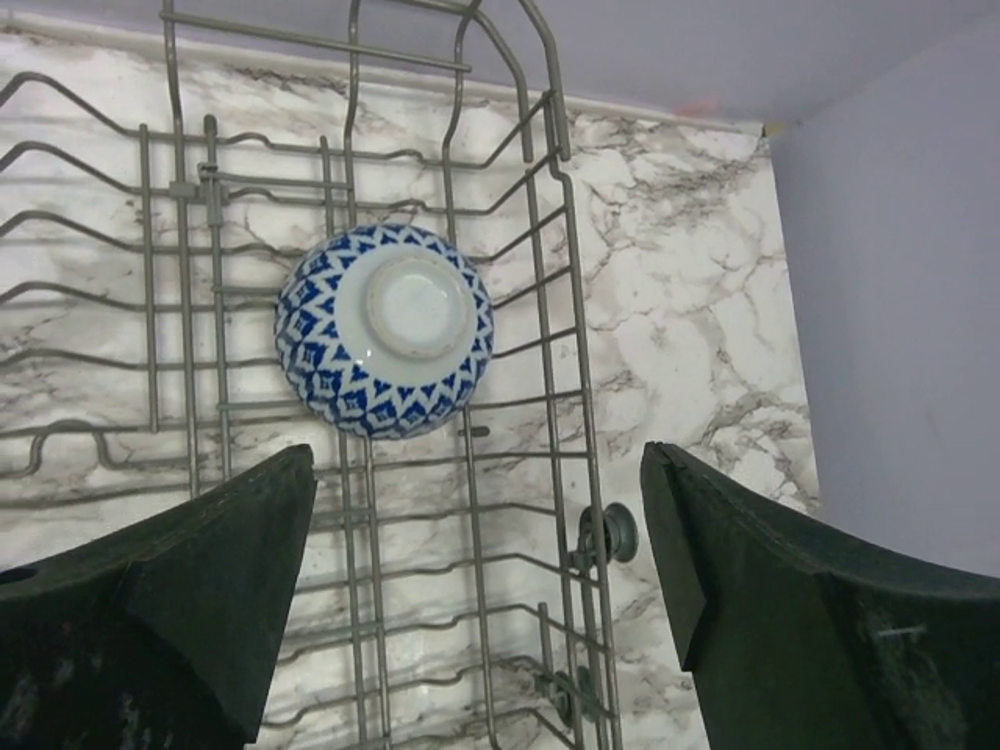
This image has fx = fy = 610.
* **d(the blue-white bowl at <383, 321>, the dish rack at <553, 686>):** 214 mm
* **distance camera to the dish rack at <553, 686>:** 327 mm
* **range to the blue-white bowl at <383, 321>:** 276 mm
